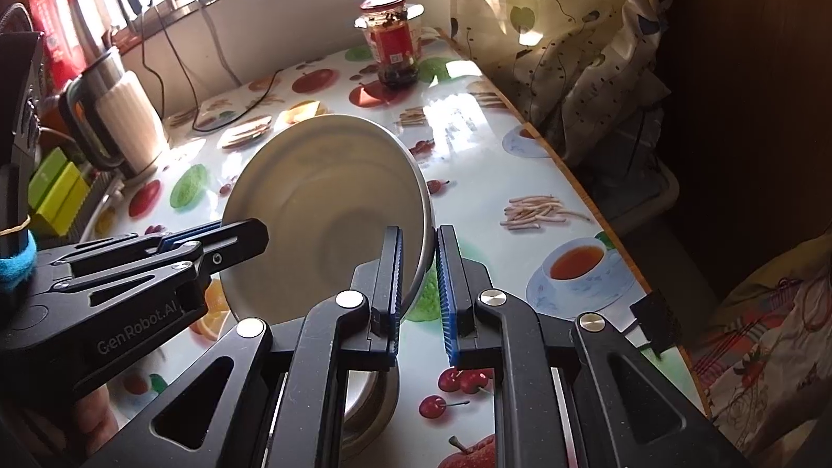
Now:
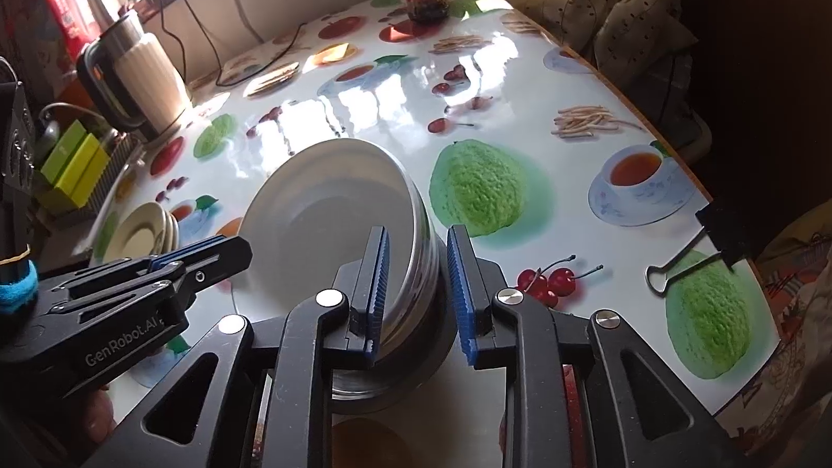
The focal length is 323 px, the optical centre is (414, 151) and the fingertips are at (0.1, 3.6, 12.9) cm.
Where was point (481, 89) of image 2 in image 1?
[439, 172]
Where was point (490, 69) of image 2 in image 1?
[450, 149]
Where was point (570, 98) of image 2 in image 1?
[523, 185]
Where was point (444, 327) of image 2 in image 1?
[387, 388]
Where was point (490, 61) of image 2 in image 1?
[451, 139]
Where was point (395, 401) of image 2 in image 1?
[354, 454]
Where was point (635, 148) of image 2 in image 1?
[579, 242]
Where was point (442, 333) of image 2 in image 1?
[386, 395]
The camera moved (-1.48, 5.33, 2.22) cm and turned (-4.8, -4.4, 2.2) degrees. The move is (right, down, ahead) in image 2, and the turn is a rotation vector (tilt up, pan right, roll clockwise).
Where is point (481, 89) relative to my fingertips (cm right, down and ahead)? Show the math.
Same point in image 1: (439, 172)
Lens distortion: small
With the camera's turn undone = (439, 172) rotated by (4.8, 4.4, -2.2) degrees = (464, 144)
Parallax in y = 144 - 89 = 55 px
Pixels from centre = 144 - 151 = -7 px
Depth = (focal length × move down - pixels from centre × move ahead) / parallax = (323 × 5.33 - (-7) × 2.22) / 55 = (1721.59 - (-15.54)) / 55 = 1737.13 / 55 = 31.6 cm
Right of the camera ≈ 6.8 cm
Down from the camera ≈ -6.2 cm
Offset = (right, down, depth) - fingertips = (6.8, -6.2, 31.6) - (0.1, 3.6, 12.9) = (6.7, -9.8, 18.7) cm
Between the fingers? no
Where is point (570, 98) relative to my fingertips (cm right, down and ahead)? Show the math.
Same point in image 1: (523, 185)
Lens distortion: too large to triangulate
Depth by eye ≈ 27.0 cm
Right of the camera ≈ 14.4 cm
Down from the camera ≈ -4.9 cm
Offset = (right, down, depth) - fingertips = (14.4, -4.9, 27.0) - (0.1, 3.6, 12.9) = (14.3, -8.5, 14.1) cm
Between the fingers? no
